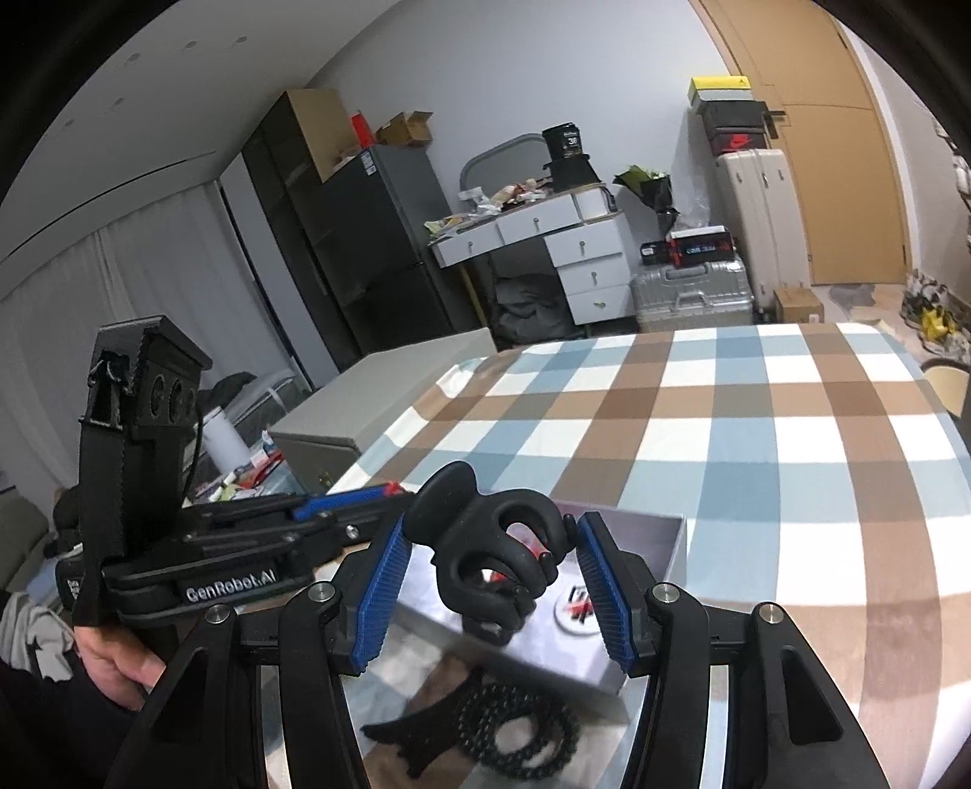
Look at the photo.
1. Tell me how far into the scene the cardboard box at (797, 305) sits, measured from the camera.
About 0.957 m.
